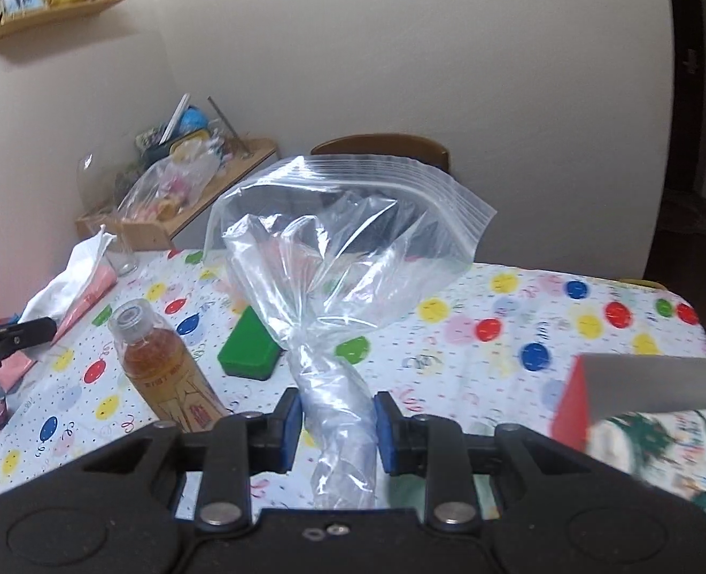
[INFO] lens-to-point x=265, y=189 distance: 0.168 m
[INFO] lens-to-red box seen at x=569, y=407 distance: 0.285 m
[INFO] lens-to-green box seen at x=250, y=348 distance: 0.477 m
